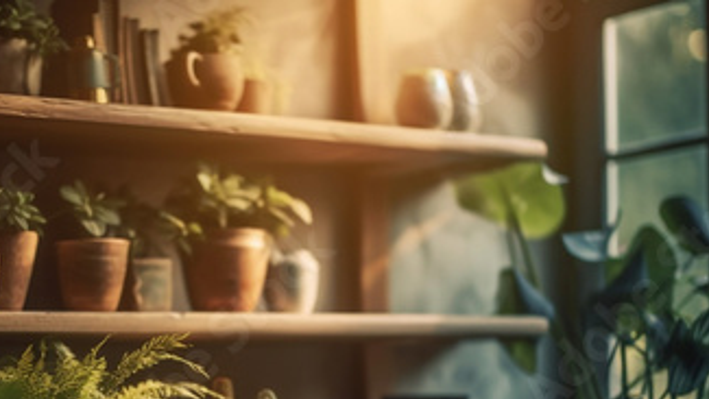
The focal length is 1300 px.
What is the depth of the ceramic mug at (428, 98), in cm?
298.2
